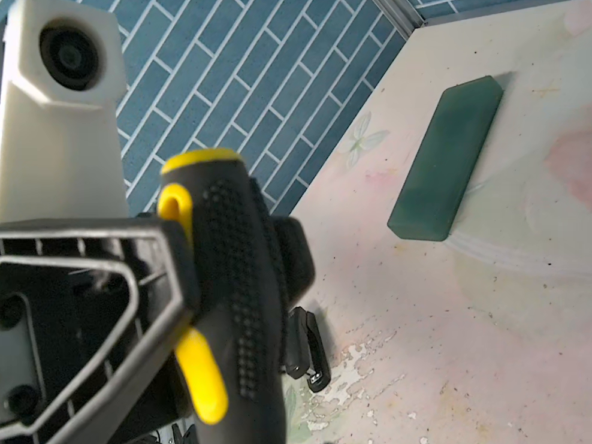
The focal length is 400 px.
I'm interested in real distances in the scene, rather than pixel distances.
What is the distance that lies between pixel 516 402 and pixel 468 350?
57 mm

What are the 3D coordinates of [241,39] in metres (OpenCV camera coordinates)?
(-0.095, -0.287, 0.684)

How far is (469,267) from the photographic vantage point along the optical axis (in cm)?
41.9

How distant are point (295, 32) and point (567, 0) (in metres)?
0.380

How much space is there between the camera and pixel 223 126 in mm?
715

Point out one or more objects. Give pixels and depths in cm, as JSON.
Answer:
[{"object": "flat dark green block", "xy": [444, 156], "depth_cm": 48.8}]

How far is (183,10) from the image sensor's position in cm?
63.9

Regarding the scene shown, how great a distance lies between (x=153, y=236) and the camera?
73 millimetres

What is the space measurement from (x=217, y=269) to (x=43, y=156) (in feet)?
0.311

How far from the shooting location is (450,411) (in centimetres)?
35.9

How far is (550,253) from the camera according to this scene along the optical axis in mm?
369

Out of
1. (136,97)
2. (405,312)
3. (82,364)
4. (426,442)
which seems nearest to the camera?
(82,364)

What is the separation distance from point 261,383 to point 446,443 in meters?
0.333

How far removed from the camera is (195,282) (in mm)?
72

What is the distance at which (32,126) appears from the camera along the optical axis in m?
0.127

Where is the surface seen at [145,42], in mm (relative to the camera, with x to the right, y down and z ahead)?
(-242, -267, 631)

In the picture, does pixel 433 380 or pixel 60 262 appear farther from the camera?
pixel 433 380

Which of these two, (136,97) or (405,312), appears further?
(136,97)
